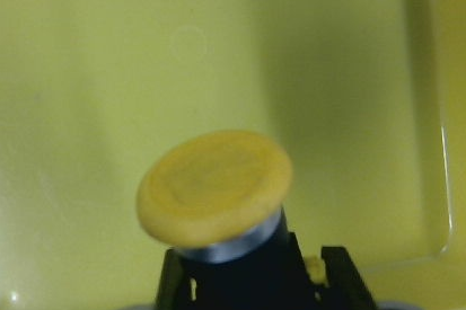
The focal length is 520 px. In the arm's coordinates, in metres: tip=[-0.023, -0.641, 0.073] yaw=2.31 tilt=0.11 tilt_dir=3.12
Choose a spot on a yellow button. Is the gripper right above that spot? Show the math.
Yellow button: pixel (216, 186)
Going straight down, the gripper lands at: (255, 278)
Offset right in the image ≈ -0.012 m
Offset up in the image ≈ 0.031 m
Image right, in the arm's axes = (cos(yaw), sin(yaw)) = (cos(2.31), sin(2.31)) = (-0.674, 0.739)
Image up, in the arm's axes = (-sin(yaw), cos(yaw)) = (-0.739, -0.674)
Move = offset right × image right + offset up × image up = -0.012 × (-0.674, 0.739) + 0.031 × (-0.739, -0.674) = (-0.015, -0.030) m
New position = tip + move = (-0.023, -0.641) + (-0.015, -0.030) = (-0.038, -0.671) m
Distance to move = √((-0.015)² + (-0.030)²) = 0.034 m
Lined up (within 0.02 m)? 0.034 ≥ 0.02, so no
